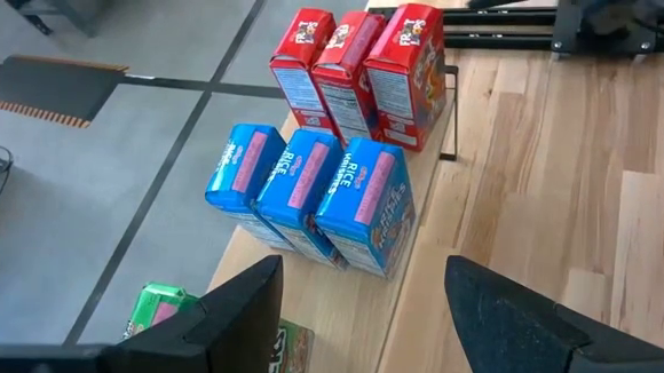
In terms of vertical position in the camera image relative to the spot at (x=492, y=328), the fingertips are further up.
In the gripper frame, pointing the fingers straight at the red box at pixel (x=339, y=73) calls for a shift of 0.8 centimetres to the left and 5.6 centimetres up.
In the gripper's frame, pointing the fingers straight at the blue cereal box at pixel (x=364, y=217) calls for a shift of 0.9 centimetres to the right and 3.4 centimetres down.
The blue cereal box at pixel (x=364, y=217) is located 13.7 centimetres from the end effector's fingertips.
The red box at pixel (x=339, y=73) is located 24.3 centimetres from the end effector's fingertips.
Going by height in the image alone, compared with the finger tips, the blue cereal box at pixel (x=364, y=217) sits higher.
